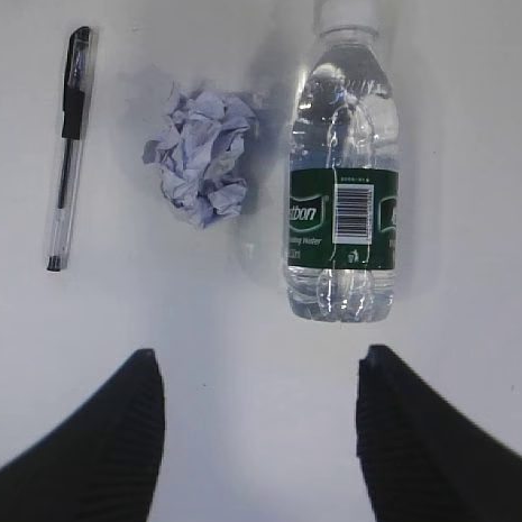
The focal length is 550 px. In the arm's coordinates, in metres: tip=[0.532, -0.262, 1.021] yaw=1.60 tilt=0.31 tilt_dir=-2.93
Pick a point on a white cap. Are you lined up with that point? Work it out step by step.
White cap: at (342, 18)
Going straight down, the gripper lands at: (269, 242)
Gap right in the picture ≈ 0.039 m
Gap up in the picture ≈ 0.126 m
Picture right, in the arm's axes = (cos(yaw), sin(yaw)) = (cos(1.60), sin(1.60)) = (-0.029, 1.000)
Picture up, in the arm's axes = (-sin(yaw), cos(yaw)) = (-1.000, -0.029)
Move = gap right · picture right + gap up · picture up = 0.039 · (-0.029, 1.000) + 0.126 · (-1.000, -0.029) = (-0.127, 0.035) m
Goal = tip + move = (0.532, -0.262) + (-0.127, 0.035) = (0.405, -0.227) m
Length of the move = √((-0.127)² + 0.035²) = 0.132 m
Lined up (within 0.02 m)? 0.132 ≥ 0.02, so no
